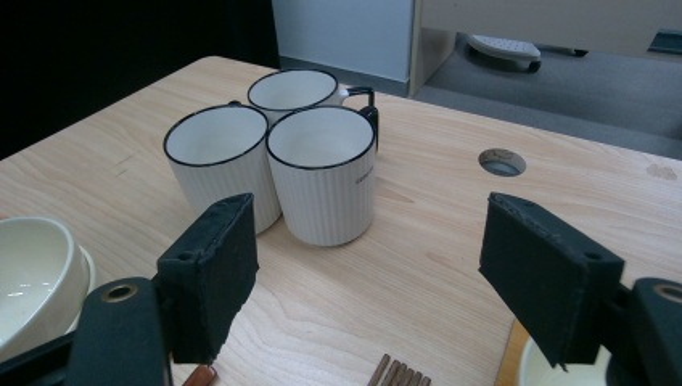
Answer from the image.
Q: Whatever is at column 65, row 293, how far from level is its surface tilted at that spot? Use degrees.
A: 87°
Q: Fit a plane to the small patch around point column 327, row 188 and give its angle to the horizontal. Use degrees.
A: 89°
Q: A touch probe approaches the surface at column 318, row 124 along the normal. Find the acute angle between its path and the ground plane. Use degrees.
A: 24°
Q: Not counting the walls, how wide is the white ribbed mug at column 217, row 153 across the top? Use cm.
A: 8.3 cm
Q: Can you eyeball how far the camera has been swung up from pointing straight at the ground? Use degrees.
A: 46°
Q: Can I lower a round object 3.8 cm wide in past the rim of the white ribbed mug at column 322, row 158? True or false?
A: true
